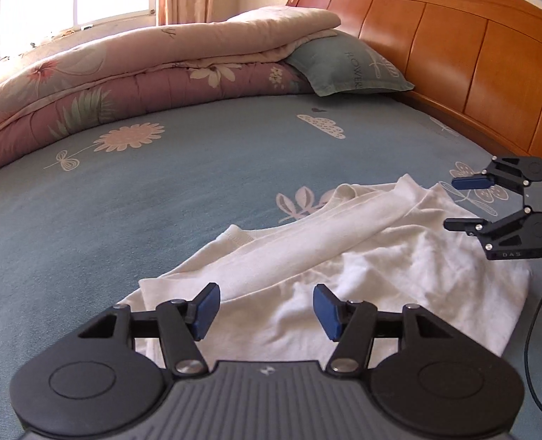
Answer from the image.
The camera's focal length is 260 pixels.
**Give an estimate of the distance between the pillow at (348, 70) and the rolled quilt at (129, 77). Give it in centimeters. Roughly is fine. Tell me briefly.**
Approximately 59 cm.

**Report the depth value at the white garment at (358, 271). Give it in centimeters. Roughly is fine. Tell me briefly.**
Somewhere near 22 cm.

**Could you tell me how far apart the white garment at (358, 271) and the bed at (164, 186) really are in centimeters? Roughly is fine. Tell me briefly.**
Straight line: 26 cm.

